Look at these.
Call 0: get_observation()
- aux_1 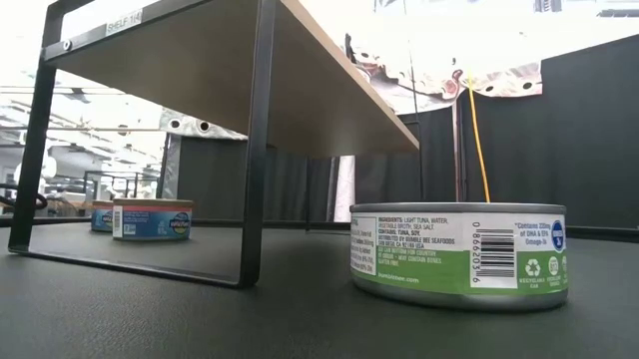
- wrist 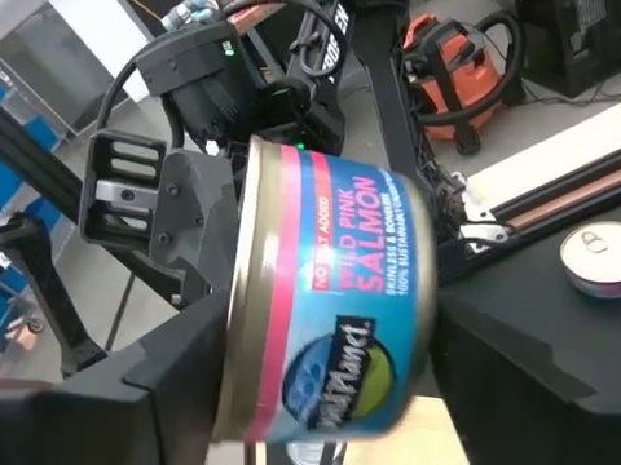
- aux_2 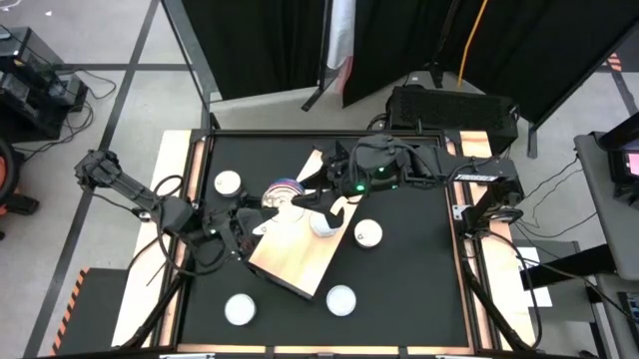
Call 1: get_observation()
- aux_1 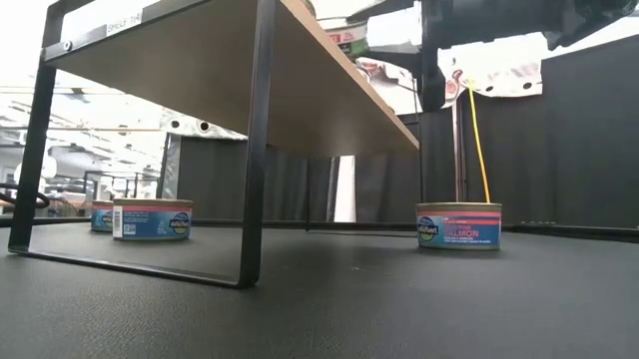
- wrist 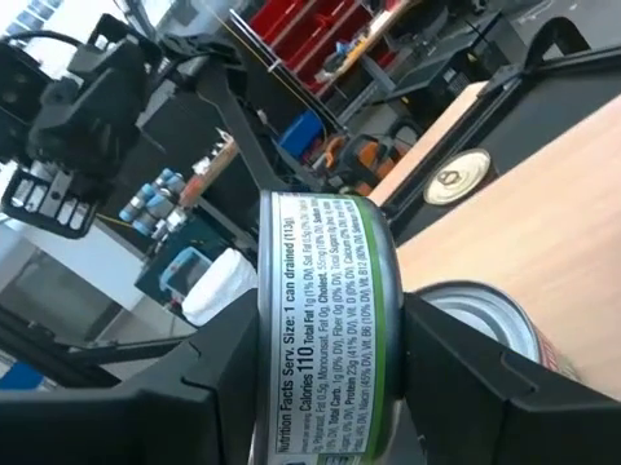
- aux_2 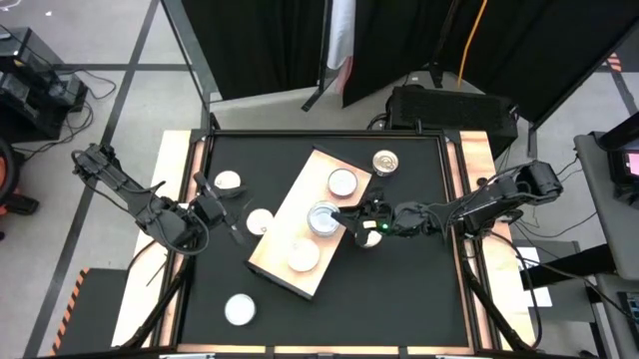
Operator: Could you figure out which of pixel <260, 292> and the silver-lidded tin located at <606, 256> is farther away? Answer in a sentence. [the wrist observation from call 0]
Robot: The more distant is the silver-lidded tin located at <606, 256>.
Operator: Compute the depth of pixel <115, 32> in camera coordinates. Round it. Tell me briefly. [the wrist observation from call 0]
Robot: Approximately 4.3 meters.
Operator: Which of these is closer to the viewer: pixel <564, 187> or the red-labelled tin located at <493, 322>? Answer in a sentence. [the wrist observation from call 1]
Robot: The red-labelled tin located at <493, 322> is the nearer one.
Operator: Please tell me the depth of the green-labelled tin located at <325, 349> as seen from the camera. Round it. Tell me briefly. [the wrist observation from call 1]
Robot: Roughly 0.1 meters from the viewpoint.
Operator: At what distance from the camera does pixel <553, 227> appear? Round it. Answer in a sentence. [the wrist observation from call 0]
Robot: Its depth is about 0.6 meters.
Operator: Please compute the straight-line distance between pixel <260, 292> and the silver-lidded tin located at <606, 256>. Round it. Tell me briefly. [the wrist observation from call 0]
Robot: 0.5 meters
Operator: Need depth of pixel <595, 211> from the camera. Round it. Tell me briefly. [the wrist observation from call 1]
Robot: Depth: 0.2 meters.
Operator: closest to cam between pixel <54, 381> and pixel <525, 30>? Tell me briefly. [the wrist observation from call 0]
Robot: Going with pixel <525, 30>.
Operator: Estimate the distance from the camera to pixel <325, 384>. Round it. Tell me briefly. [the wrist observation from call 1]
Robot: 0.1 meters.
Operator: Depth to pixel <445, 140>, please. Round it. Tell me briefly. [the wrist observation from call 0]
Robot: Estimated at 2.3 meters.
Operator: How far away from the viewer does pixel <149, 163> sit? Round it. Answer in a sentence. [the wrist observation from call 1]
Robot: Its depth is about 3.5 meters.
